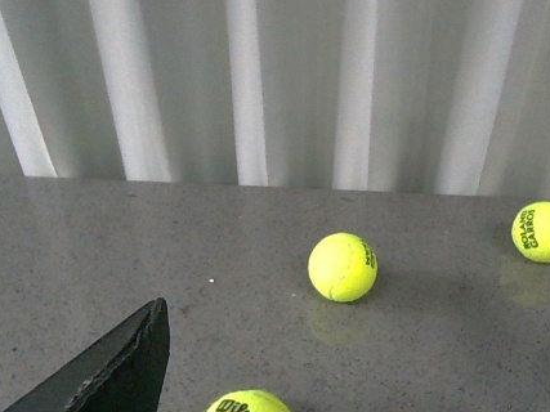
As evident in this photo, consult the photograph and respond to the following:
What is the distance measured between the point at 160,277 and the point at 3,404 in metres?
0.180

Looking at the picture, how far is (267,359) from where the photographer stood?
0.446 meters

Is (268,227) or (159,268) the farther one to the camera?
(268,227)

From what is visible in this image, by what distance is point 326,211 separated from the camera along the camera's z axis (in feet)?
2.168

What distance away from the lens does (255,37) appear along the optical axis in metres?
0.602

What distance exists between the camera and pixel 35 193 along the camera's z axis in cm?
70.0

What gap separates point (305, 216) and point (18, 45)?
397 millimetres

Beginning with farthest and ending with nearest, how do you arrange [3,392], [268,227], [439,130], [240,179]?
[240,179] > [439,130] > [268,227] > [3,392]

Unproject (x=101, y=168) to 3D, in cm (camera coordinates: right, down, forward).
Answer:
(-25.1, -5.5, 77.7)

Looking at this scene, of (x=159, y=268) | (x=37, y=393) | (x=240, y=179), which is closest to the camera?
(x=37, y=393)

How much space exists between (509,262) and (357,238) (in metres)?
0.206

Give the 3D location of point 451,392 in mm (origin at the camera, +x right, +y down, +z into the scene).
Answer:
(146, 155, 411)

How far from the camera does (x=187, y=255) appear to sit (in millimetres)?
578

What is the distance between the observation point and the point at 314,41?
2.070ft

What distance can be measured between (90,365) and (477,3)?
0.616m

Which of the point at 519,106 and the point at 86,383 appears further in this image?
the point at 519,106

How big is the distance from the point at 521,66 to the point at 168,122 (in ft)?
1.484

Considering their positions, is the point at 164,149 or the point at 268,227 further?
the point at 164,149

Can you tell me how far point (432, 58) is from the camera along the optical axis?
0.625m

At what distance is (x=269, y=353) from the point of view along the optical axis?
45.2 centimetres

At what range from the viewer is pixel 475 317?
1.598 feet

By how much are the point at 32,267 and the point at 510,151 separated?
597 millimetres

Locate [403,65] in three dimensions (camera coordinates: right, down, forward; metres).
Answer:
(0.158, -0.172, 0.617)
